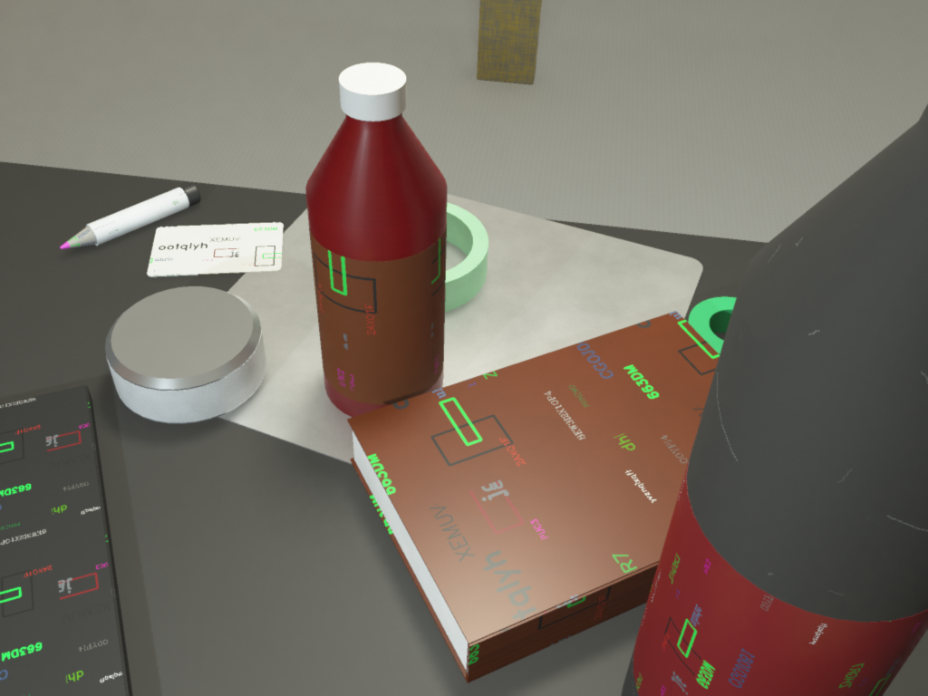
The range from the camera to the surface at (795, 27) is 106 in.
The range from the camera to the surface at (327, 174) is 18 in.
The range from the camera to the card at pixel (217, 249) is 25 in.
The range from the camera to the marker at pixel (136, 217) is 26 in.
The range from the camera to the can at pixel (187, 354) is 20 in.
The range from the camera to the book at pixel (539, 486) is 18 in.
Of the surface at (218, 662) and the surface at (886, 270), the shallower in depth is the surface at (886, 270).
The segment joining the marker at pixel (136, 217) and the can at pixel (187, 354) has a length of 7 in.
